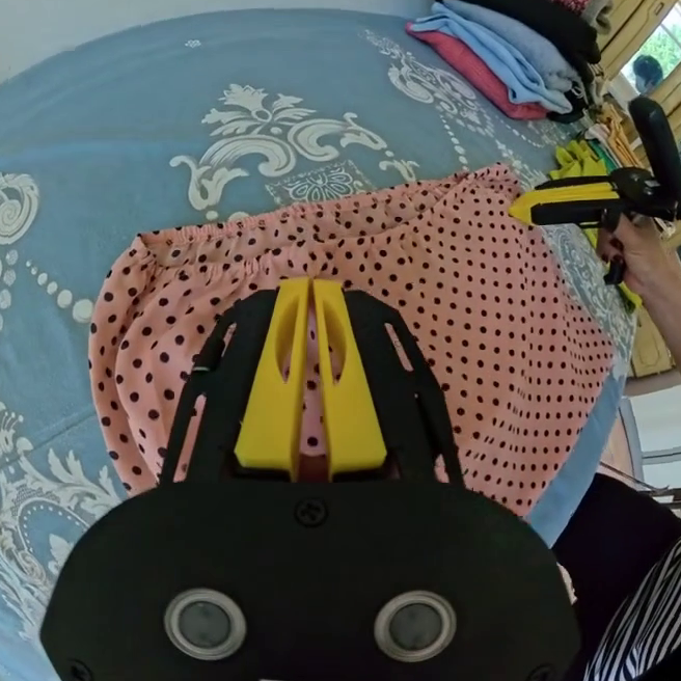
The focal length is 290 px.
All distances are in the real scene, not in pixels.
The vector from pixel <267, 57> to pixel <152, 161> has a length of 0.261 m.
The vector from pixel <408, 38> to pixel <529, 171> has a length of 0.431 m.
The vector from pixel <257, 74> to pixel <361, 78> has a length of 0.172 m.
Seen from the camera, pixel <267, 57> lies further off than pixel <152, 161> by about 0.072 m.
